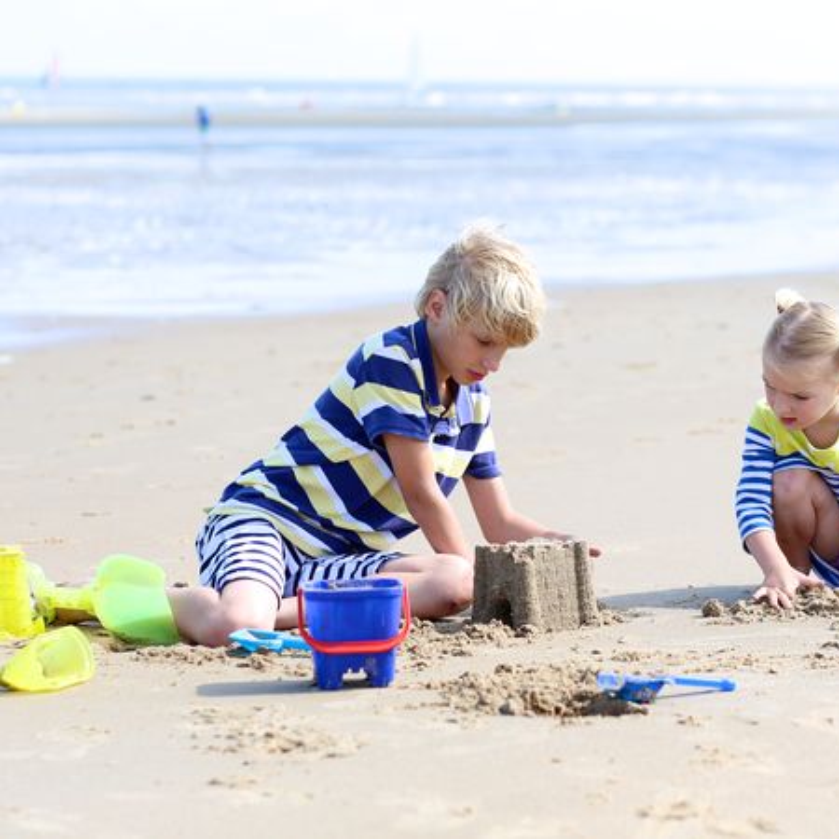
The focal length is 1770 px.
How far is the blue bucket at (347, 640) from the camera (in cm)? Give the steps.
Edge pixels: (375, 577), (375, 687)
True size ≈ 23.4 cm
Size in the image = 687 - 577 = 110 px
Distance from the camera = focal length × true size / size in the image = 1770 × 23.4 / 110 = 376.5 cm
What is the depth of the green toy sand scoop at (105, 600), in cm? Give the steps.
Edge pixels: (34, 599), (169, 599)
True size ≈ 34.4 cm
Size in the image = 169 - 34 = 135 px
Distance from the camera = focal length × true size / size in the image = 1770 × 34.4 / 135 = 451.0 cm
